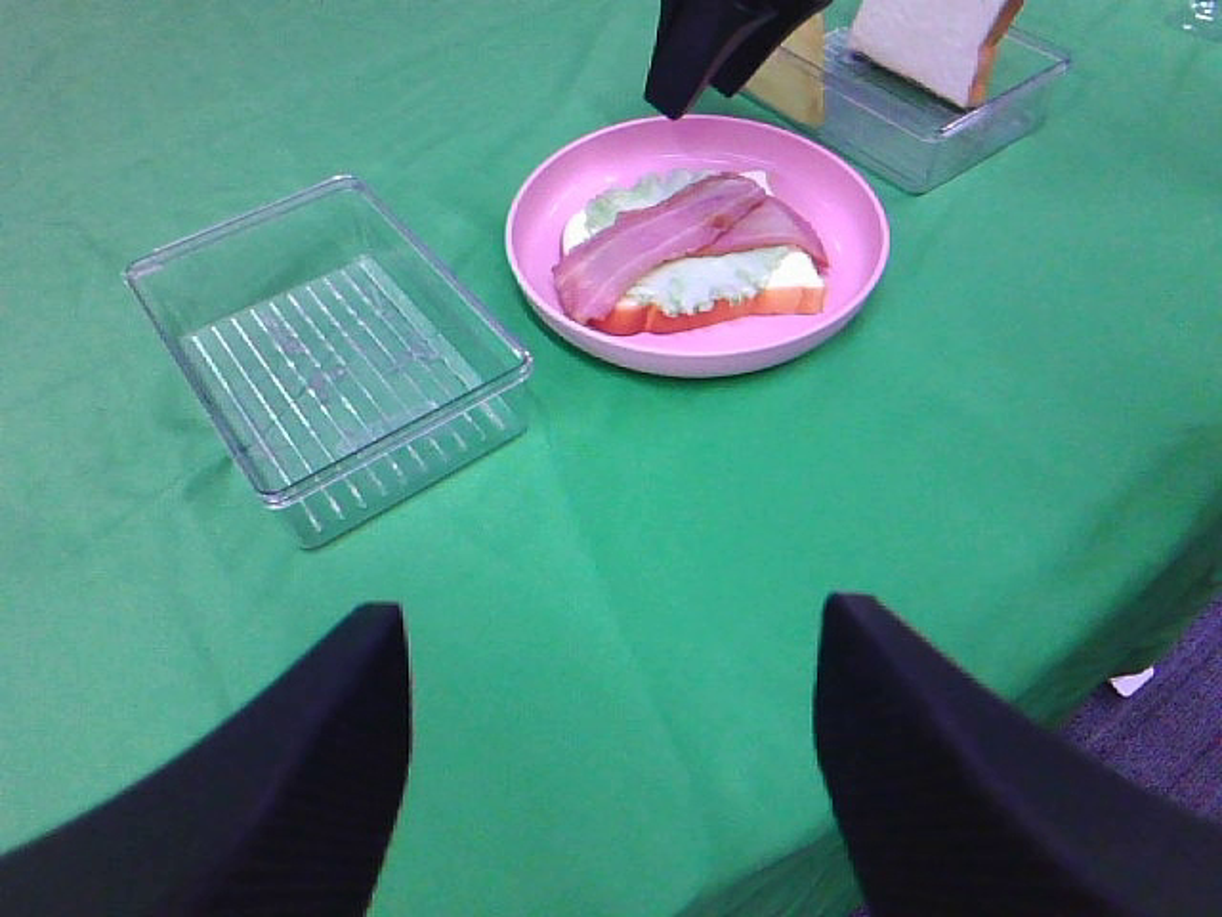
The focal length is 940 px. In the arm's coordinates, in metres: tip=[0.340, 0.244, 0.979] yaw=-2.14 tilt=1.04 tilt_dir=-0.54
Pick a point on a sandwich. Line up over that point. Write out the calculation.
Sandwich: at (684, 249)
Where the gripper would land: below the picture
Offset right in the picture: about 0.036 m
Offset up in the picture: about 0.340 m
Picture right, in the arm's axes = (cos(yaw), sin(yaw)) = (cos(-2.14), sin(-2.14)) = (-0.539, -0.842)
Picture up, in the arm's axes = (-sin(yaw), cos(yaw)) = (0.842, -0.539)
Move = offset right * picture right + offset up * picture up = 0.036 * (-0.539, -0.842) + 0.340 * (0.842, -0.539) = (0.267, -0.214) m
New position = tip + move = (0.340, 0.244) + (0.267, -0.214) = (0.607, 0.030) m
Distance to move = sqrt(0.267^2 + (-0.214)^2) = 0.342 m
Lined up to begin with (within 0.02 m)? 0.342 >= 0.02, so no
